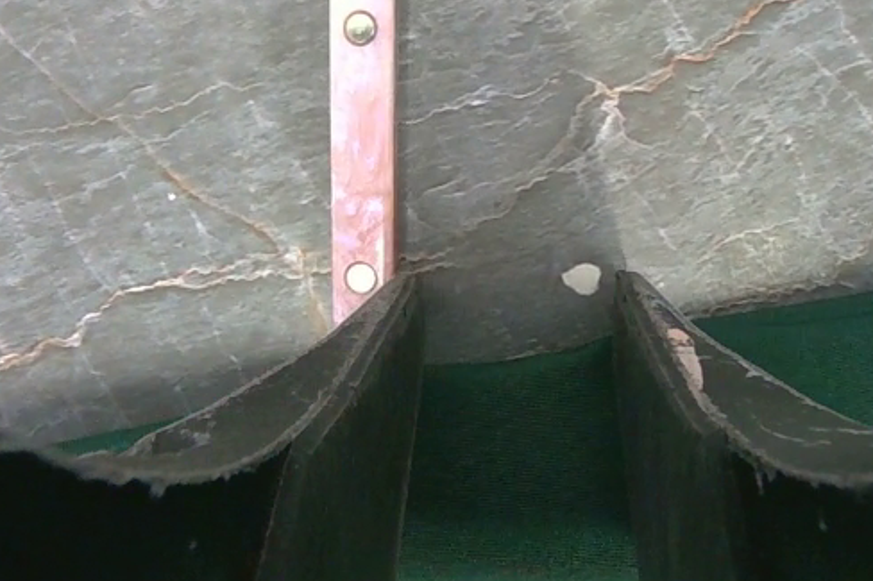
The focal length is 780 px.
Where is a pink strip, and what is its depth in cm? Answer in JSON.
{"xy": [372, 68], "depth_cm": 14.8}
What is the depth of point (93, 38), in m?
0.15
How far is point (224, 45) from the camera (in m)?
0.15
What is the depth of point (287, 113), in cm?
15.0
